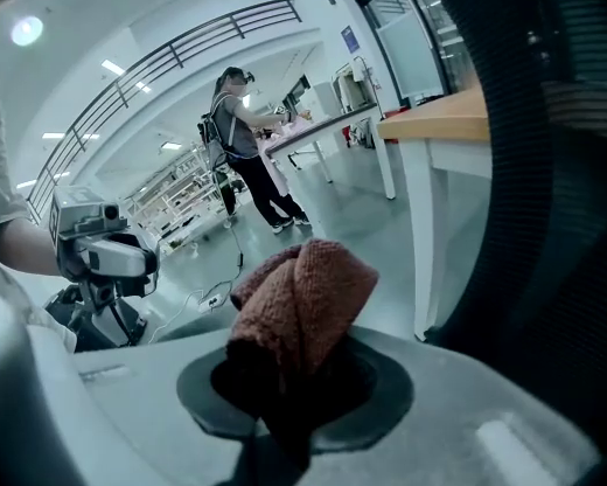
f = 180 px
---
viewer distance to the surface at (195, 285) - 1.72 m
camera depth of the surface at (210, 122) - 1.18 m
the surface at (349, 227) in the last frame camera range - 1.32 m
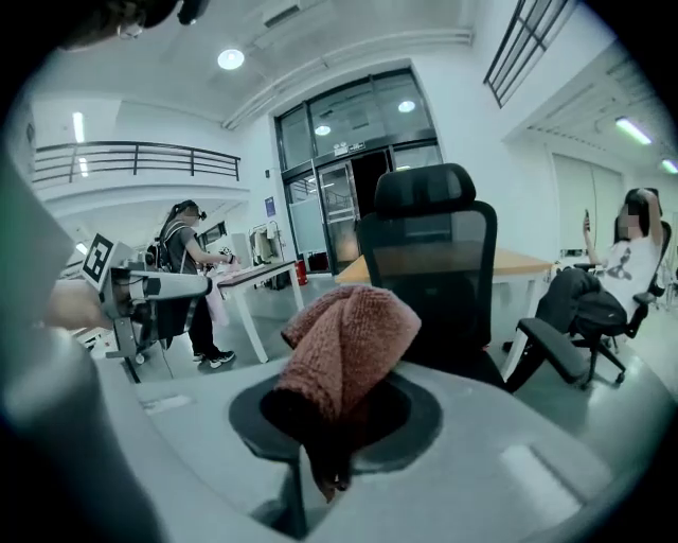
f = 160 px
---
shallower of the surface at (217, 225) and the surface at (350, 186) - the surface at (350, 186)
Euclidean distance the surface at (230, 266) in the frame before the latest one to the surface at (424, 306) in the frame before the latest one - 1.66 m
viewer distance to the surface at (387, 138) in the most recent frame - 2.42 m
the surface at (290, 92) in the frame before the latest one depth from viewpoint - 4.95 m
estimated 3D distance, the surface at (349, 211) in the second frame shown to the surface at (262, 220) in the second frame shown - 2.12 m
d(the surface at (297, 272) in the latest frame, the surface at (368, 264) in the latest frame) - 2.86 m
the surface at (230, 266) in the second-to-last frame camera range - 1.70 m
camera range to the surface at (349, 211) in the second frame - 3.12 m
